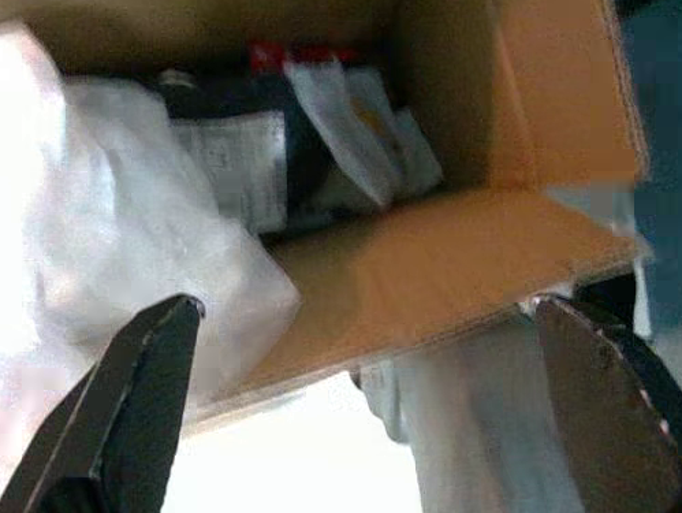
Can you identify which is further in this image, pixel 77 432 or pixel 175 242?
pixel 175 242

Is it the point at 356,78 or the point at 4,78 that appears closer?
the point at 4,78

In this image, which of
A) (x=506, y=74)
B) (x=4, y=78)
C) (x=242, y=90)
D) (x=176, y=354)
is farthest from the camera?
(x=242, y=90)

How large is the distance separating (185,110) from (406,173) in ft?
0.583

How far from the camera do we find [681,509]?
0.224 feet

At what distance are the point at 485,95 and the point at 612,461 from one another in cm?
29.7

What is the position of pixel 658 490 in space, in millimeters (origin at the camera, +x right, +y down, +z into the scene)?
(41, 30, 72)

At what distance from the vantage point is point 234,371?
0.678 feet

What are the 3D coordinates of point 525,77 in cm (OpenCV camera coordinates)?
(10.0, -9.7, 29.9)

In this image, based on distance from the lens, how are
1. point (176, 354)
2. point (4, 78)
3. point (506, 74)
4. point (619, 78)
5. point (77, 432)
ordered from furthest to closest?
point (506, 74)
point (619, 78)
point (4, 78)
point (176, 354)
point (77, 432)

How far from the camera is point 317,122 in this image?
1.328 feet

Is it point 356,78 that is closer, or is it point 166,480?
point 166,480

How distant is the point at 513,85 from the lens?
31.3cm

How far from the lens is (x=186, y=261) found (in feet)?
0.710

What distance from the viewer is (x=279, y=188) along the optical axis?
398 millimetres

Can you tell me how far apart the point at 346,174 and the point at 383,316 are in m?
0.198

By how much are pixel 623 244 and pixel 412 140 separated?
0.809 ft

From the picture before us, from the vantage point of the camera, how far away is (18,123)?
173mm

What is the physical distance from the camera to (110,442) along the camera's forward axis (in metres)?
0.070

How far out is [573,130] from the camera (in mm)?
275

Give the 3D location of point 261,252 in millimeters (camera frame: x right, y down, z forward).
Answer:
(-34, -2, 237)

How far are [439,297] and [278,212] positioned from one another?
0.627 ft

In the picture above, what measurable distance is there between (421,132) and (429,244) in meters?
0.196
